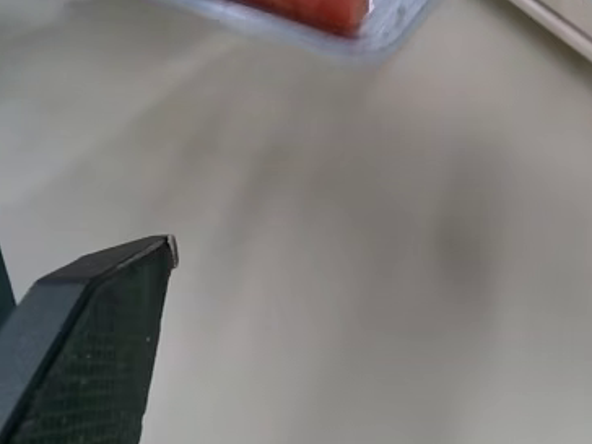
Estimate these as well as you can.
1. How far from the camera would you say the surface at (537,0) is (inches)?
12.2 inches.
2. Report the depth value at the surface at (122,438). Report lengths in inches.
3.2 inches.
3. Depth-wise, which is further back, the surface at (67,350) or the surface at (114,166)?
The surface at (114,166).
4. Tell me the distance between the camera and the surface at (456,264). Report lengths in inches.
9.9 inches.
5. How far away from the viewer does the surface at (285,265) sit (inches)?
10.2 inches.
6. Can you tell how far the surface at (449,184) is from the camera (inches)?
11.1 inches.
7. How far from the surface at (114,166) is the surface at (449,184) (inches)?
5.9 inches.
